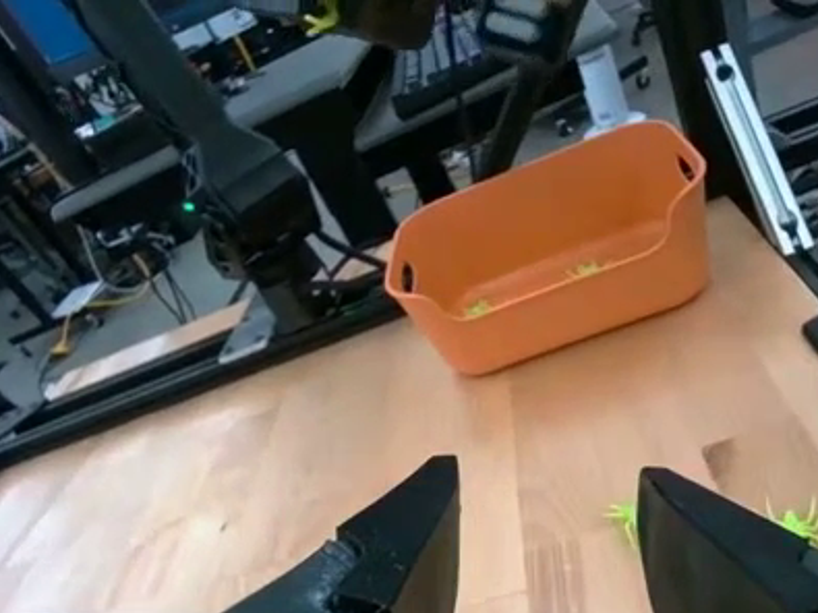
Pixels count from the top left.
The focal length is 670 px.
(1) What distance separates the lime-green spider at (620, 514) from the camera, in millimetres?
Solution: 314 mm
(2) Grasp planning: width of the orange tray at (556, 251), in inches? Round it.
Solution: 7 in
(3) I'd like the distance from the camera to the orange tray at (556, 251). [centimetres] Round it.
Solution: 52 cm
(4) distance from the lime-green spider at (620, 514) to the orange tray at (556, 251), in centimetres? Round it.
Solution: 26 cm
